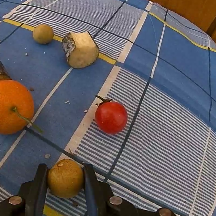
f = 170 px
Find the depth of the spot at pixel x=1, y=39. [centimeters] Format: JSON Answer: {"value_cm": 16.1}
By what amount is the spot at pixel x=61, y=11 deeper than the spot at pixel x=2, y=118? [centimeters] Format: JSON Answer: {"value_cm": 11.3}
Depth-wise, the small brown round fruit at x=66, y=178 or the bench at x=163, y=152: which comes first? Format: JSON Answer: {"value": "small brown round fruit"}
